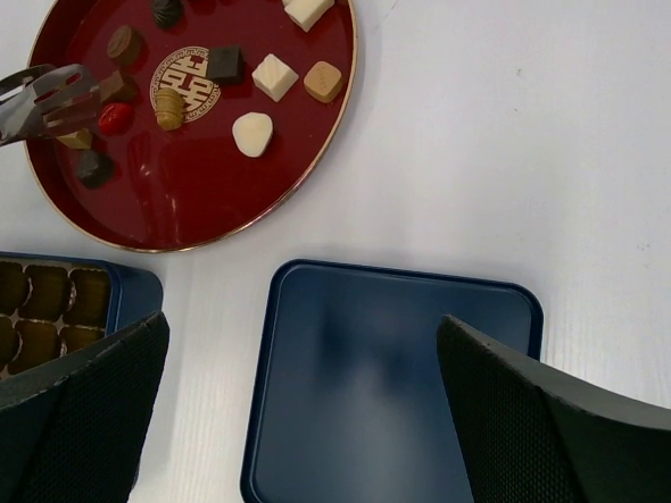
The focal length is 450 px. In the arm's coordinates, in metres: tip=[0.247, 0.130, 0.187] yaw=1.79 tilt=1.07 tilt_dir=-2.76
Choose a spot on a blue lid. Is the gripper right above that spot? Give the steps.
Blue lid: at (354, 460)
Spot straight below the gripper: (373, 338)
Gap right in the image: about -0.015 m
Gap up in the image: about -0.085 m
Image right, in the arm's axes = (cos(yaw), sin(yaw)) = (cos(1.79), sin(1.79)) = (-0.217, 0.976)
Image up, in the arm's axes = (-sin(yaw), cos(yaw)) = (-0.976, -0.217)
Move = gap right * image right + gap up * image up = -0.015 * (-0.217, 0.976) + (-0.085) * (-0.976, -0.217) = (0.086, 0.004) m
Target = tip + move = (0.247, 0.130) + (0.086, 0.004) = (0.333, 0.134) m
Distance to move = sqrt(0.086^2 + 0.004^2) = 0.086 m
Lined up (within 0.02 m)? 0.086 >= 0.02, so no
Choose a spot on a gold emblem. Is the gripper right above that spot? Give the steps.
Gold emblem: at (182, 70)
Spot straight below the gripper: (373, 338)
Gap right in the image: about -0.159 m
Gap up in the image: about 0.227 m
Image right, in the arm's axes = (cos(yaw), sin(yaw)) = (cos(1.79), sin(1.79)) = (-0.217, 0.976)
Image up, in the arm's axes = (-sin(yaw), cos(yaw)) = (-0.976, -0.217)
Move = gap right * image right + gap up * image up = -0.159 * (-0.217, 0.976) + 0.227 * (-0.976, -0.217) = (-0.187, -0.204) m
Target = tip + move = (0.247, 0.130) + (-0.187, -0.204) = (0.060, -0.074) m
Distance to move = sqrt((-0.187)^2 + (-0.204)^2) = 0.277 m
Lined up (within 0.02 m)? 0.277 >= 0.02, so no
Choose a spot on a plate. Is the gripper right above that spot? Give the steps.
Plate: at (182, 192)
Spot straight below the gripper: (373, 338)
Gap right in the image: about -0.154 m
Gap up in the image: about 0.118 m
Image right, in the arm's axes = (cos(yaw), sin(yaw)) = (cos(1.79), sin(1.79)) = (-0.217, 0.976)
Image up, in the arm's axes = (-sin(yaw), cos(yaw)) = (-0.976, -0.217)
Move = gap right * image right + gap up * image up = -0.154 * (-0.217, 0.976) + 0.118 * (-0.976, -0.217) = (-0.082, -0.176) m
Target = tip + move = (0.247, 0.130) + (-0.082, -0.176) = (0.165, -0.046) m
Distance to move = sqrt((-0.082)^2 + (-0.176)^2) = 0.194 m
Lined up (within 0.02 m)? 0.194 >= 0.02, so no
